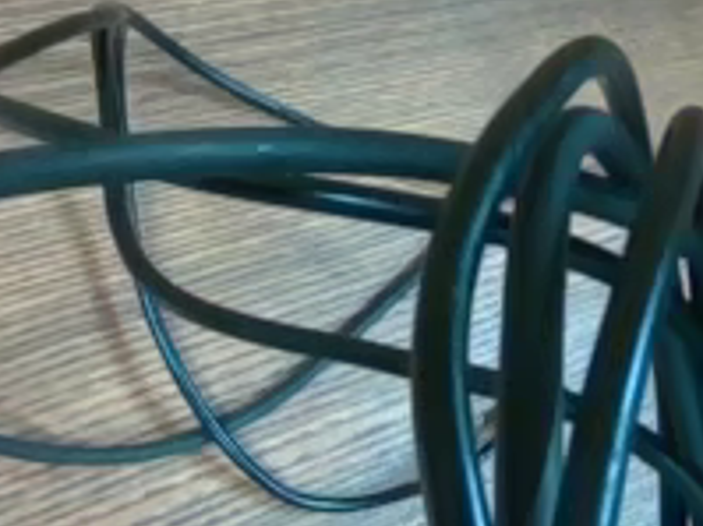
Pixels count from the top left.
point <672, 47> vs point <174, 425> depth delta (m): 0.100
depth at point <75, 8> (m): 0.291
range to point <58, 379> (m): 0.269
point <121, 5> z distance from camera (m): 0.296
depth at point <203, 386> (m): 0.282
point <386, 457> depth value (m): 0.298
